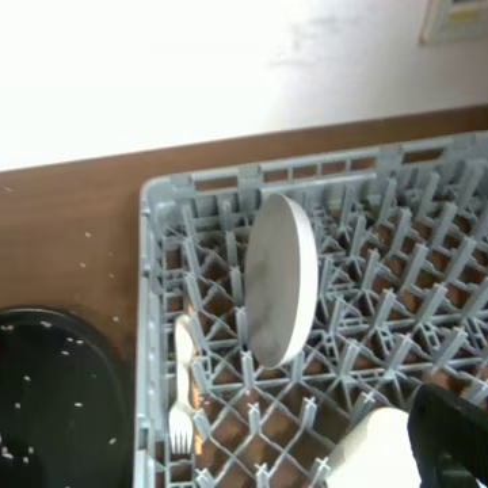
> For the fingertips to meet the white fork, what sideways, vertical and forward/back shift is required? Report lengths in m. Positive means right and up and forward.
[-0.012, -0.302, 0.293]
